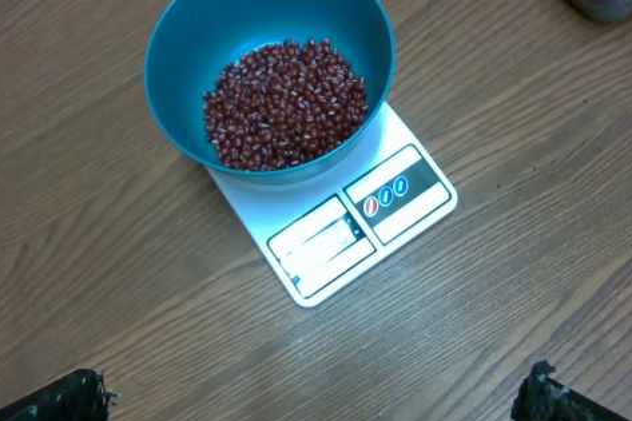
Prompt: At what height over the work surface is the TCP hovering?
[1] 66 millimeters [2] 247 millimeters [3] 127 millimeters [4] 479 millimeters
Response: [2]

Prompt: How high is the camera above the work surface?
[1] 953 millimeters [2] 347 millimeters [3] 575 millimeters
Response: [2]

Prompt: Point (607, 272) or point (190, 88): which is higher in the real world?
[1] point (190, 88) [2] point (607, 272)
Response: [1]

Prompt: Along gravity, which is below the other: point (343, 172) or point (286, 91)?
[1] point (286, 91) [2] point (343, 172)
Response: [2]

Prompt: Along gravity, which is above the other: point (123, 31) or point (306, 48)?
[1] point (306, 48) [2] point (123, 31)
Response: [1]

